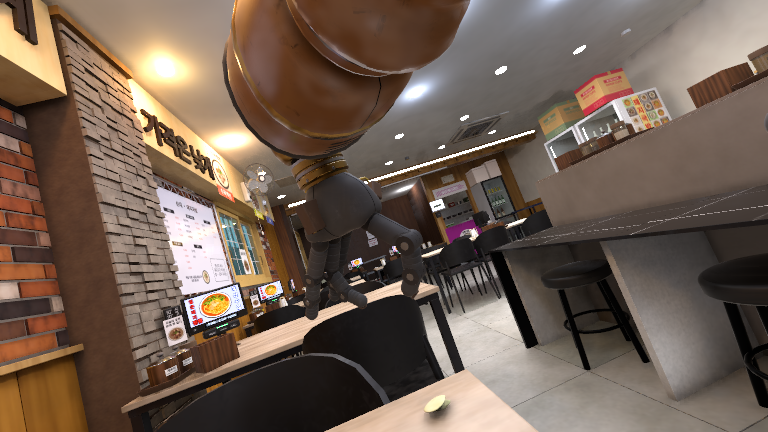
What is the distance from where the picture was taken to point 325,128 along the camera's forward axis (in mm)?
182

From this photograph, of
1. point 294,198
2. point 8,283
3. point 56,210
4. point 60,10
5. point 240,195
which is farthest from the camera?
point 294,198

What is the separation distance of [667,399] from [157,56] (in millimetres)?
3097

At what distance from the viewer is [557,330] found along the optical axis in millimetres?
2002

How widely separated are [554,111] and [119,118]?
18.009 ft

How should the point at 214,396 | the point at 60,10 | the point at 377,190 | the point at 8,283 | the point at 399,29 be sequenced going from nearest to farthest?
the point at 399,29, the point at 377,190, the point at 214,396, the point at 8,283, the point at 60,10

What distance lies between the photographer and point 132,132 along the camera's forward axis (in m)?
1.668

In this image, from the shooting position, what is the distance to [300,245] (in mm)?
8779

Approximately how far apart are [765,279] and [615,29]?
390.7cm

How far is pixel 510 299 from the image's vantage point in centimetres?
205.0

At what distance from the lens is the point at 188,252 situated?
220.6 centimetres

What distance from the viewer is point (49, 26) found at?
133.0cm

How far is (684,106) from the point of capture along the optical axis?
13.145ft

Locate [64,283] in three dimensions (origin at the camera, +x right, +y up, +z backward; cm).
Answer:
(-129.1, -27.3, -119.7)

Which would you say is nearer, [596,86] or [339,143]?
[339,143]

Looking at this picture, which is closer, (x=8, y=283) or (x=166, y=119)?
(x=8, y=283)

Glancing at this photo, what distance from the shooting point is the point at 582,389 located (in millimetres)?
1421

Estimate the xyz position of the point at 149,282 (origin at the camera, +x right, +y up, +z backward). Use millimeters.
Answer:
(-1122, -318, -1416)

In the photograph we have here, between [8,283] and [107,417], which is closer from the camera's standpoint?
[8,283]

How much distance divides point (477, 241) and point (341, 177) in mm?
3548

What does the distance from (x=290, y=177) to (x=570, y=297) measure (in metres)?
3.836

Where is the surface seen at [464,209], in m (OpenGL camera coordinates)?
(2.627, 0.212, -9.661)

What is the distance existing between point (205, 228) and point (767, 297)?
320.3cm
